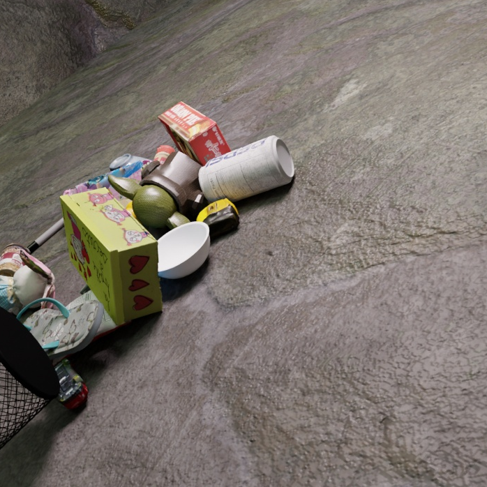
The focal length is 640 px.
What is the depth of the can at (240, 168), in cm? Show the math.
Edges: (201, 188), (291, 155)
Real size ≈ 15.3 cm
Size in pixels = √((291 - 201)² + (188 - 155)²) = 96 px
Depth = focal length × real size / size in pixels = 640 × 15.3 / 96 = 102.0 cm
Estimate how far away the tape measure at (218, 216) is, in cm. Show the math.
Edges: (196, 220), (233, 203)
Real size ≈ 6.4 cm
Size in pixels = √((233 - 196)² + (220 - 203)²) = 41 px
Depth = focal length × real size / size in pixels = 640 × 6.4 / 41 = 99.9 cm
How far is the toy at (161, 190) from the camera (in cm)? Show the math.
Edges: (121, 194), (201, 165)
Real size ≈ 14.2 cm
Size in pixels = √((201 - 121)² + (194 - 165)²) = 85 px
Depth = focal length × real size / size in pixels = 640 × 14.2 / 85 = 106.9 cm
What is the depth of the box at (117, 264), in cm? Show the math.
Edges: (101, 188), (126, 323)
Real size ≈ 20.2 cm
Size in pixels = √((126 - 101)² + (323 - 188)²) = 137 px
Depth = focal length × real size / size in pixels = 640 × 20.2 / 137 = 94.4 cm
